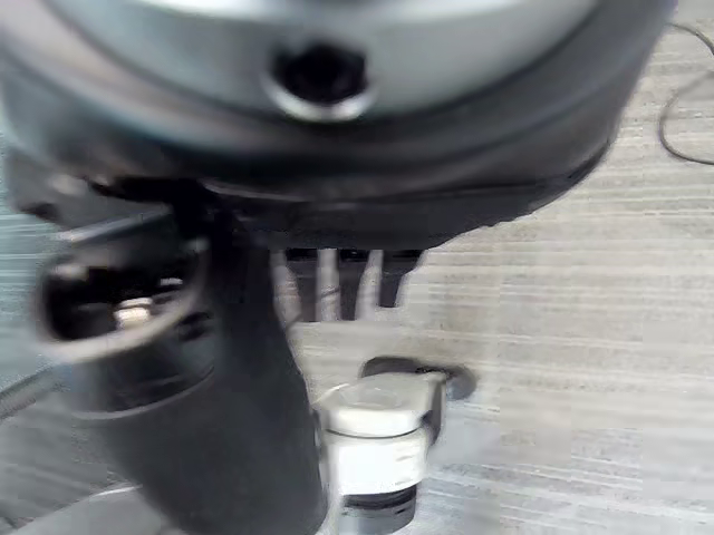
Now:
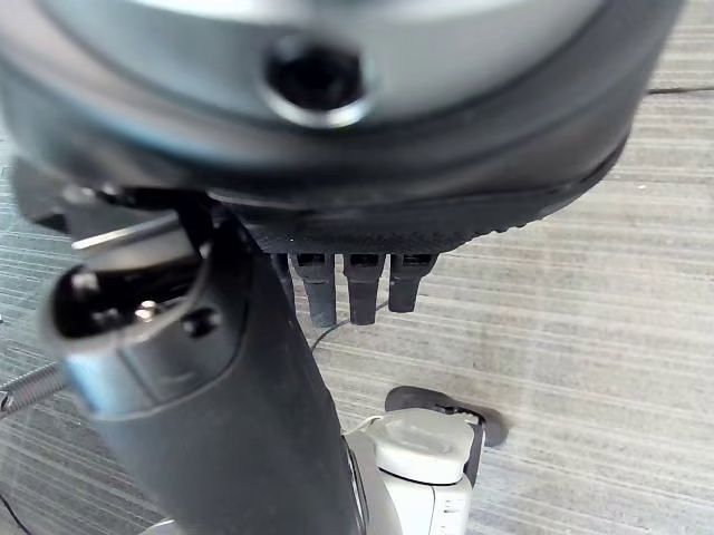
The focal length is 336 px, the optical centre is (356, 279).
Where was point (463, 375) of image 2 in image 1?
[430, 337]
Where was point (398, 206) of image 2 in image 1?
on the gripper
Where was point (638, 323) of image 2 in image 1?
[591, 266]
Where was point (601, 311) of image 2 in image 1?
[556, 258]
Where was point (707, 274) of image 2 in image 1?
[655, 212]
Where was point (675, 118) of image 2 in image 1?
hidden
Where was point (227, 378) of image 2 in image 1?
on the gripper
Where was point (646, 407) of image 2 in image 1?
[604, 345]
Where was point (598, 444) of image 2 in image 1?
[561, 384]
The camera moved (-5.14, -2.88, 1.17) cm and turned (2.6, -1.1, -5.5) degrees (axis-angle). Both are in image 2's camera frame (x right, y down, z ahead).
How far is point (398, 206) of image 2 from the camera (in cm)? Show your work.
Match in image 1: it moves with the camera, so can't triangulate
Depth ≈ 6.9 cm
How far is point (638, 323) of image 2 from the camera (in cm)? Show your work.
Match in image 1: (591, 266)
Lens distortion: small
With the camera's turn undone = (591, 266) rotated by (-2.6, 1.1, 5.5) degrees = (600, 304)
Parallax in x = 600 - 638 = -38 px
Pixels from centre = 600 - 356 = 244 px
Depth = (focal length * move right - pixels from centre * move ahead) / parallax = (336 * (-5.14) - 244 * 1.17) / (-38) = (-1727.04 - 285.48) / (-38) = -2012.52 / (-38) = 53.0 cm
